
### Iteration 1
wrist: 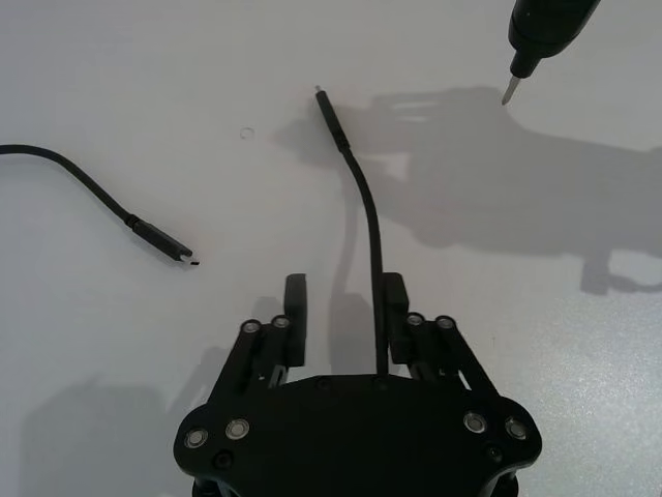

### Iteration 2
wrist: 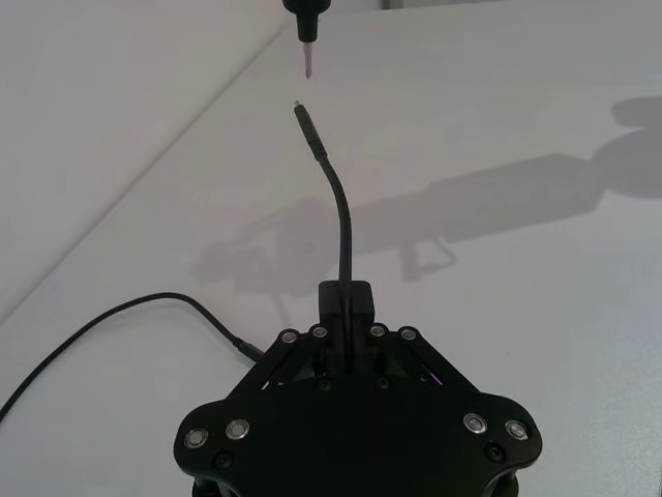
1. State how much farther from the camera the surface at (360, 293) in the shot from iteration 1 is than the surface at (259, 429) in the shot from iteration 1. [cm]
9.1 cm
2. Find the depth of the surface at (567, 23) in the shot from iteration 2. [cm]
56.1 cm
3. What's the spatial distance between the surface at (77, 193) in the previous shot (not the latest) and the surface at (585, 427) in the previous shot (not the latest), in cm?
26.1 cm
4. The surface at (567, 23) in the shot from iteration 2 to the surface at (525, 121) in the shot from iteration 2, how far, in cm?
27.0 cm
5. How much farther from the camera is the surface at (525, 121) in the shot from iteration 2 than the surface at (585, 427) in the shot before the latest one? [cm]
23.9 cm
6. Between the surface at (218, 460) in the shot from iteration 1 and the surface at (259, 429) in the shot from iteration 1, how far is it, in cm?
1.1 cm
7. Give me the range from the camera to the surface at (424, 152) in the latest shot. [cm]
39.8 cm
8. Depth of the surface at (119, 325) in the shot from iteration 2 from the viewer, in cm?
31.3 cm
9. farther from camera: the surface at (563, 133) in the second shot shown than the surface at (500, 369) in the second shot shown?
yes
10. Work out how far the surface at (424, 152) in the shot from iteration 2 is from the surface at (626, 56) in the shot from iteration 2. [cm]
29.7 cm
